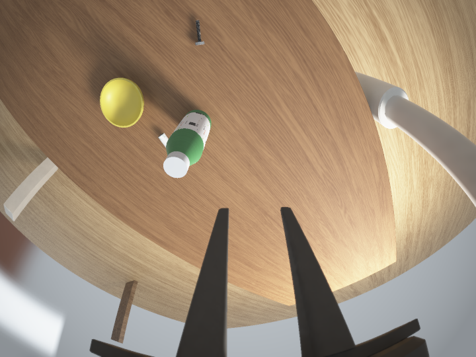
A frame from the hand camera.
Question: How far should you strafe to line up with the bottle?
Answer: 7.2 centimeters to the left

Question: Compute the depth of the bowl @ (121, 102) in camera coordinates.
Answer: approx. 30.1 centimeters

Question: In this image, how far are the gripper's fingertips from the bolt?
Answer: approx. 27.7 centimeters

